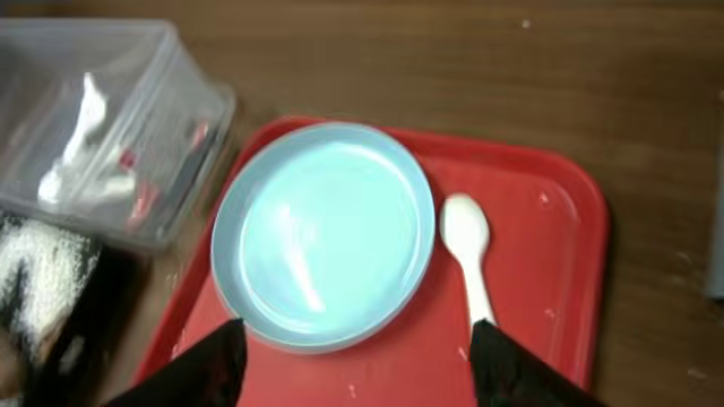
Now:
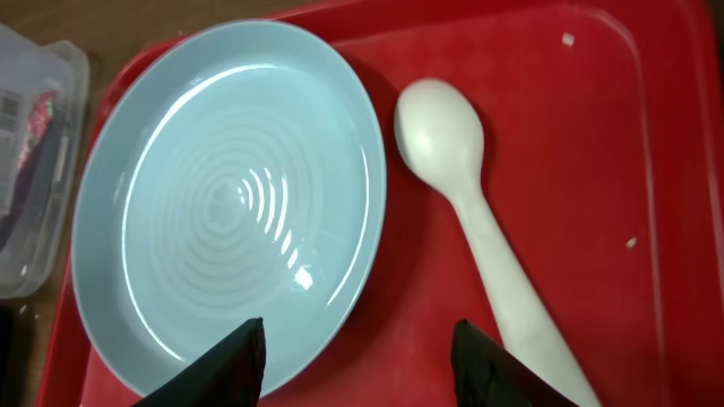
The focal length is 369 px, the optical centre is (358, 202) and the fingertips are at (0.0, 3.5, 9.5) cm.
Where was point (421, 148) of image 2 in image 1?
[453, 232]
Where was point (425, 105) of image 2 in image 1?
[461, 208]
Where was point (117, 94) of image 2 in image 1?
[266, 138]
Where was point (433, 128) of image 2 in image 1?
[462, 223]
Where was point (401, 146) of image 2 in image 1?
[441, 228]
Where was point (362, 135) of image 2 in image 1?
[421, 219]
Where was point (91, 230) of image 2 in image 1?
[226, 219]
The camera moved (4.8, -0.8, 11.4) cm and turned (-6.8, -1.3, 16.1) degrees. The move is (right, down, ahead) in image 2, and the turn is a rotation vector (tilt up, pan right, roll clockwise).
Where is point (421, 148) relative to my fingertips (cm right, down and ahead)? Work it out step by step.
Same point in image 1: (453, 232)
Lens distortion: small
Corrected for the turn = (453, 232) rotated by (6.8, 1.3, -16.1) degrees = (461, 160)
Parallax in x = 461 - 421 = 40 px
Pixels from centre = 461 - 358 = 103 px
Depth = (focal length * move right - pixels from centre * move ahead) / parallax = (369 * 4.8 - 103 * 11.4) / 40 = (1771.2 - 1174.2) / 40 = 597 / 40 = 14.9 cm
Right of the camera = (x - centre x) * depth / focal length = (421 - 358) * 14.9 / 369 = 2.5 cm
Down from the camera = (y - centre y) * depth / focal length = (148 - 202) * 14.9 / 369 = -2.2 cm
Offset = (right, down, depth) - fingertips = (2.5, -2.2, 14.9) - (0.0, 3.5, 9.5) = (2.5, -5.7, 5.4) cm
Would closing now pinch that exact spot? no
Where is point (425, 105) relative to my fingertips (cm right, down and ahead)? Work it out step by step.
Same point in image 1: (461, 208)
Lens distortion: small
Corrected for the turn = (461, 208) rotated by (6.8, 1.3, -16.1) degrees = (462, 134)
Parallax in x = 462 - 425 = 37 px
Pixels from centre = 462 - 358 = 104 px
Depth = (focal length * move right - pixels from centre * move ahead) / parallax = (369 * 4.8 - 104 * 11.4) / 37 = (1771.2 - 1185.6) / 37 = 585.6 / 37 = 15.8 cm
Right of the camera = (x - centre x) * depth / focal length = (425 - 358) * 15.8 / 369 = 2.9 cm
Down from the camera = (y - centre y) * depth / focal length = (105 - 202) * 15.8 / 369 = -4.2 cm
Offset = (right, down, depth) - fingertips = (2.9, -4.2, 15.8) - (0.0, 3.5, 9.5) = (2.9, -7.7, 6.3) cm
Would closing now pinch that exact spot? no
